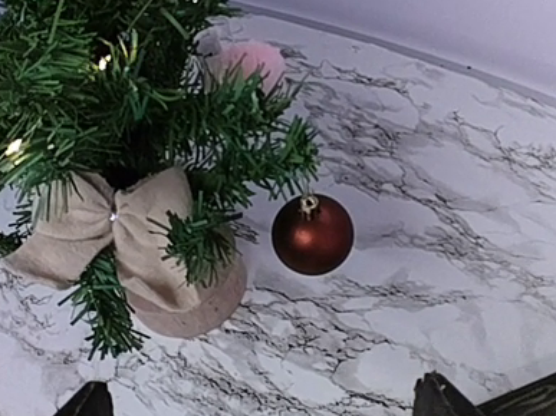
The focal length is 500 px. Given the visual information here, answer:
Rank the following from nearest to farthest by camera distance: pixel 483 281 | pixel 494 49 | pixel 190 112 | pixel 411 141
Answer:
pixel 190 112 < pixel 483 281 < pixel 411 141 < pixel 494 49

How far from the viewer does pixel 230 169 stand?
0.838 feet

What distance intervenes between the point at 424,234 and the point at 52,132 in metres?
0.343

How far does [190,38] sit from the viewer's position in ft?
0.831

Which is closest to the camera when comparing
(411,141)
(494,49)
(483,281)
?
(483,281)

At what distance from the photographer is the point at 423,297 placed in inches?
15.70

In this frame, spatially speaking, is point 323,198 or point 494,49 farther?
point 494,49

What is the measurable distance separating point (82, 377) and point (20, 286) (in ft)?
0.426

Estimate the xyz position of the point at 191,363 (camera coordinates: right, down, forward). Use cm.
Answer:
(-6.9, 12.8, 38.8)

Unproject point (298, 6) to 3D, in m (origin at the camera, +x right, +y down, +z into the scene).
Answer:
(0.031, -0.298, 0.692)

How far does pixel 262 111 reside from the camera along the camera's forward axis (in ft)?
0.728

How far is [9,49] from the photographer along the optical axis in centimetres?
17.5

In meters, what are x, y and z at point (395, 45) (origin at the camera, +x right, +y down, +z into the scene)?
(0.155, -0.210, 0.609)

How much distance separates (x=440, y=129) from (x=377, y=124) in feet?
0.228

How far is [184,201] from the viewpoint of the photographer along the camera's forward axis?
24.5 centimetres

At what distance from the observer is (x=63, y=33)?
191mm

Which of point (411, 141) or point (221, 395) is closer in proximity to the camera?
point (221, 395)

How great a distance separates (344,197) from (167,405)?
0.248 metres

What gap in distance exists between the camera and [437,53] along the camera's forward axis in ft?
1.979

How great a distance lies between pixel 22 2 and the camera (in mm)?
187

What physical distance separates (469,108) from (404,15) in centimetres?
16.2

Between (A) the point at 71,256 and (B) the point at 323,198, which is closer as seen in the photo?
(A) the point at 71,256

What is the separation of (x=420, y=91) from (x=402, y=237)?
0.204 m
